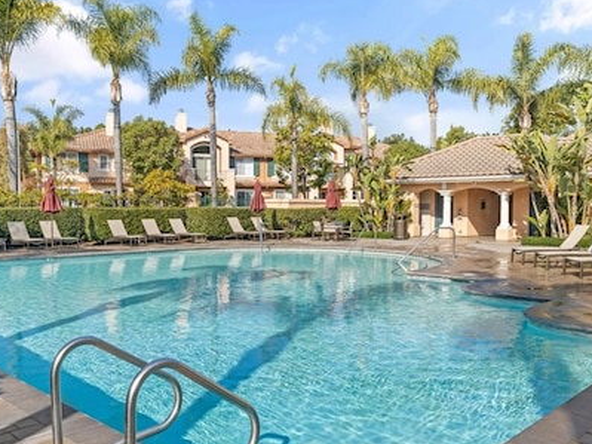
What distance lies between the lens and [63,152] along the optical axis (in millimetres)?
42938

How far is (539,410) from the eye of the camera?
6.14 meters

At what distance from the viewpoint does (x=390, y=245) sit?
78.3 ft

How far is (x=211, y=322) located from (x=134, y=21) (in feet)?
72.5

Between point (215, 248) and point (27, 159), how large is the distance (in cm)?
2802

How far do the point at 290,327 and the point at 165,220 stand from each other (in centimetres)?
1727

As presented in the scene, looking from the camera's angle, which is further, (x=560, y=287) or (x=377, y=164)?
(x=377, y=164)

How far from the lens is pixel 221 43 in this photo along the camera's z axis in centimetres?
2952

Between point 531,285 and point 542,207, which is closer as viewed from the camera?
point 531,285

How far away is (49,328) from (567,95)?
3439 centimetres

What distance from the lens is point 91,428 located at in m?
4.23

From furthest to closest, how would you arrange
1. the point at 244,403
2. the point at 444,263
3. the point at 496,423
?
the point at 444,263
the point at 496,423
the point at 244,403

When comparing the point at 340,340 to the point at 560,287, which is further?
the point at 560,287

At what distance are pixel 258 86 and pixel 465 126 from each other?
118ft

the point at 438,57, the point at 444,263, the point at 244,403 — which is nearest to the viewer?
the point at 244,403

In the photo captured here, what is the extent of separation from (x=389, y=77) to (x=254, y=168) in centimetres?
1951

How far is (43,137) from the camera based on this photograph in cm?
4130

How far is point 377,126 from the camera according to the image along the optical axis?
56.7 meters

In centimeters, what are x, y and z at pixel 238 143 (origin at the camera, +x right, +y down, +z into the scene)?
(-528, -709, 4972)

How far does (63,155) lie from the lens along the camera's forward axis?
144 ft

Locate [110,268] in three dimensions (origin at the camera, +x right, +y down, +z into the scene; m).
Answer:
(-6.01, 1.49, 17.52)

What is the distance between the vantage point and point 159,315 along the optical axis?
10.5 m

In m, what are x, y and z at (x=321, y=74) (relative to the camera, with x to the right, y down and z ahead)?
(1.41, -8.51, 32.31)
